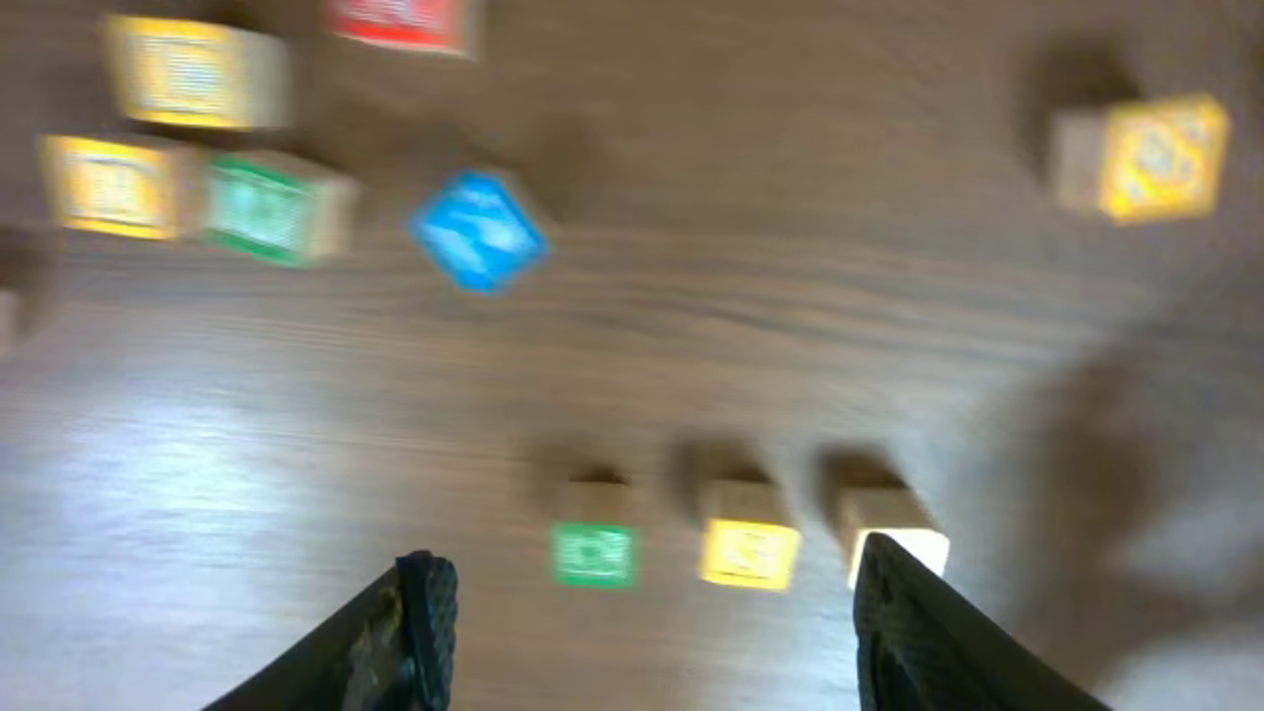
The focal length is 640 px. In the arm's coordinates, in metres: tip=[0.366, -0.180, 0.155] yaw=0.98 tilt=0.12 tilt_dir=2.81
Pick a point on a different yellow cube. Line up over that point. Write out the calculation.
Different yellow cube: pixel (200, 70)
Going straight down, the gripper lands at: (644, 307)
Gap right in the image ≈ -0.142 m
Gap up in the image ≈ 0.081 m
Image right, in the arm's axes = (cos(yaw), sin(yaw)) = (cos(0.98), sin(0.98)) = (0.557, 0.830)
Image up, in the arm's axes = (-sin(yaw), cos(yaw)) = (-0.830, 0.557)
Move = gap right * image right + gap up * image up = -0.142 * (0.557, 0.830) + 0.081 * (-0.830, 0.557) = (-0.146, -0.073) m
New position = tip + move = (0.366, -0.180) + (-0.146, -0.073) = (0.220, -0.253) m
Length of the move = sqrt((-0.146)^2 + (-0.073)^2) = 0.163 m
Already lined up (within 0.02 m)? 0.163 >= 0.02, so no
